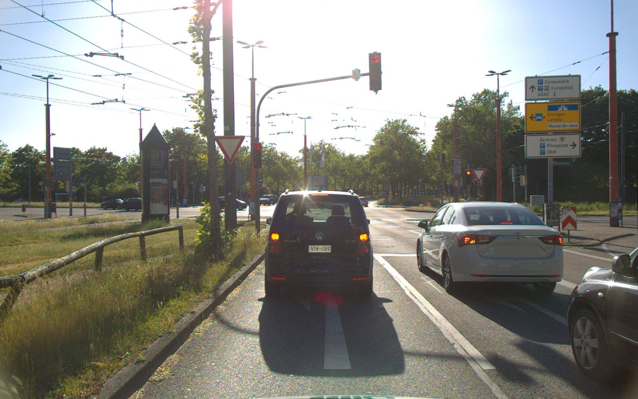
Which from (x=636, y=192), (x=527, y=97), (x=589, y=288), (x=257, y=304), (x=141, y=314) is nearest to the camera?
(x=589, y=288)

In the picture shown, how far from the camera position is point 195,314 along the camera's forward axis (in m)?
6.44

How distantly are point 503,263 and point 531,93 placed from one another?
53.5 feet

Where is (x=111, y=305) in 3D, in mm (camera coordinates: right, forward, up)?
(-2488, 6278, -1212)

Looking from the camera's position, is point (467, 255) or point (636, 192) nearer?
point (467, 255)

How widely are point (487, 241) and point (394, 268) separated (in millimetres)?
3754

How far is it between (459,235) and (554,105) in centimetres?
1612

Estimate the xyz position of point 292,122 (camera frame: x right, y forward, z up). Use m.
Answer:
(-1.92, 32.51, 4.28)

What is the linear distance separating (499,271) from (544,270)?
0.66m

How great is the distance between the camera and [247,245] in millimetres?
13273

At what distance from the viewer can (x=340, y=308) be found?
758 cm

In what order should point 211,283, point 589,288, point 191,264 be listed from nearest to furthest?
1. point 589,288
2. point 211,283
3. point 191,264

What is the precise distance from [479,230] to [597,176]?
6609cm

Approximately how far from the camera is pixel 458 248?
8599 millimetres

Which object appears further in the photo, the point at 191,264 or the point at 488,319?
the point at 191,264

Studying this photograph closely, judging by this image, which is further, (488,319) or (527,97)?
(527,97)

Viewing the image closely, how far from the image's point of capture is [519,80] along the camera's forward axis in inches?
888

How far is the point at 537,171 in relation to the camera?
68.9m

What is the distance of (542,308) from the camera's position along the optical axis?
7735 mm

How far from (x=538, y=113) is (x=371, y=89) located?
9.31 meters

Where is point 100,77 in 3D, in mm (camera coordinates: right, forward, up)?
(-9203, 22110, 4650)

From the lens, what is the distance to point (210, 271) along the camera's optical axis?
8697 millimetres

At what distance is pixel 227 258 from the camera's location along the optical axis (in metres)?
12.1
